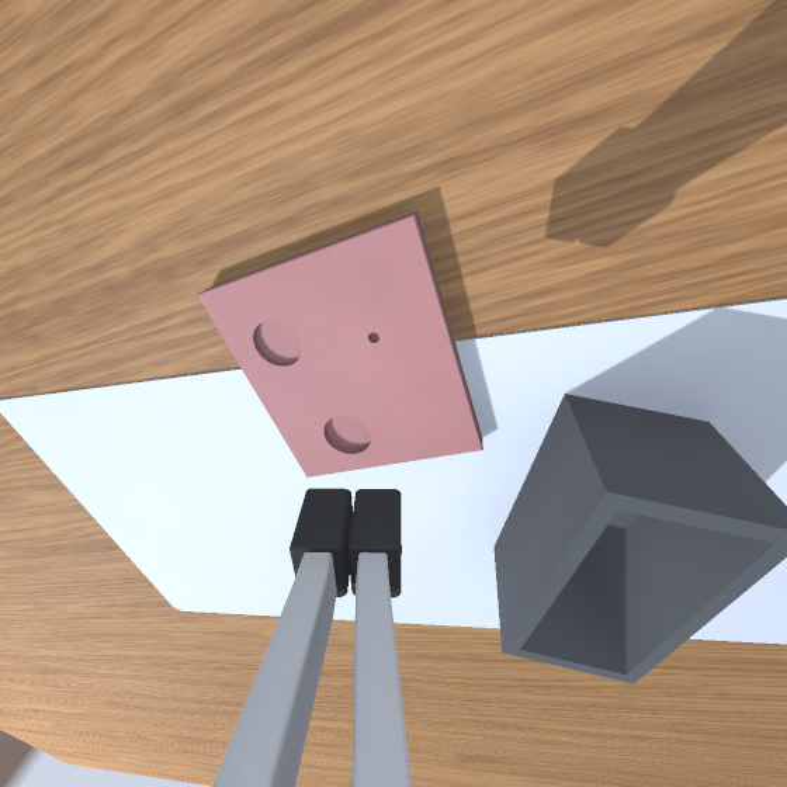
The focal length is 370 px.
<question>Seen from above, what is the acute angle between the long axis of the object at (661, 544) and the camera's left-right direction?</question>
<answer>82°.</answer>
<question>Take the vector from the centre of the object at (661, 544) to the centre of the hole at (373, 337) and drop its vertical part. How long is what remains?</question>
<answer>0.120 m.</answer>
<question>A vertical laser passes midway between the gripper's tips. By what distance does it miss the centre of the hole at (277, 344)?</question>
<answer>0.048 m.</answer>
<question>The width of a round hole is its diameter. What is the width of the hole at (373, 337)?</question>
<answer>0.004 m.</answer>
